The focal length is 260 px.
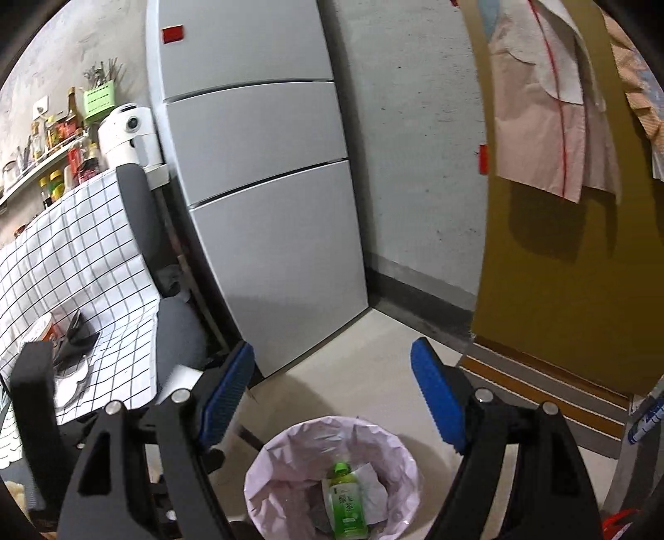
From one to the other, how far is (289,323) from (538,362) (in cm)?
85.3

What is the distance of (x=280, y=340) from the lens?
2.630 feet

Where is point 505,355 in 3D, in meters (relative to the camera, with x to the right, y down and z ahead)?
(0.586, 0.254, 0.691)

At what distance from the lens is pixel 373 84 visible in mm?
621

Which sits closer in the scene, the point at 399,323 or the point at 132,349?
the point at 132,349

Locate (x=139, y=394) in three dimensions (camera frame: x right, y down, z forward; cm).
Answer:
(-25.4, 15.0, 24.1)

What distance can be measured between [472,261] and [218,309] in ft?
2.640

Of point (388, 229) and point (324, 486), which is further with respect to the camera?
point (388, 229)

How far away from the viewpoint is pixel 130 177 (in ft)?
1.424

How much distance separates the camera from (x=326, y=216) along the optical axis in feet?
2.506

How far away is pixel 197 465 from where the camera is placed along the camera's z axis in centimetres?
4.5

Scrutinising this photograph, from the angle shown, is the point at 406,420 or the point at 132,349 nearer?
the point at 132,349

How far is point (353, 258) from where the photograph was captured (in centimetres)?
89.8

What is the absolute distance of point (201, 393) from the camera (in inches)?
2.84

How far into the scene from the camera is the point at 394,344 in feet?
2.877

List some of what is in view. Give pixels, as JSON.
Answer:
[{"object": "pale garment", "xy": [552, 96]}, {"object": "red-and-white tub", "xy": [40, 327]}, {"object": "white checked cloth", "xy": [83, 258]}]

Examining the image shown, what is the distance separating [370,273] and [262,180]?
62.7 cm

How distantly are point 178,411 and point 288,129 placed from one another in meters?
0.691
